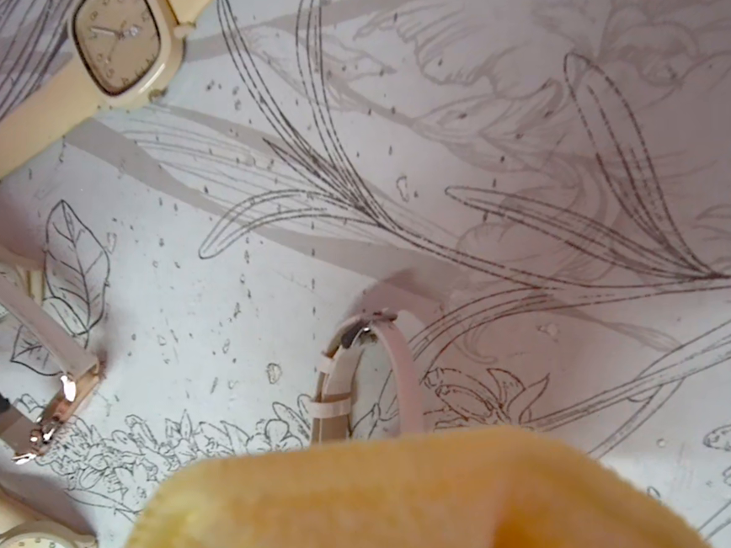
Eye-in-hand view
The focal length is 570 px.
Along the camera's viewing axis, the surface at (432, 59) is 6.3 inches out.
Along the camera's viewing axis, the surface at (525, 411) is 6.3 inches out.
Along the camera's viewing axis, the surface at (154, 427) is 8.0 inches out.
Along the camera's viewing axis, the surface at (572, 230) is 6.0 inches out.
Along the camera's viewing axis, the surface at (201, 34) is 7.1 inches out.
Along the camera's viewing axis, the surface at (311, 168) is 6.8 inches out.
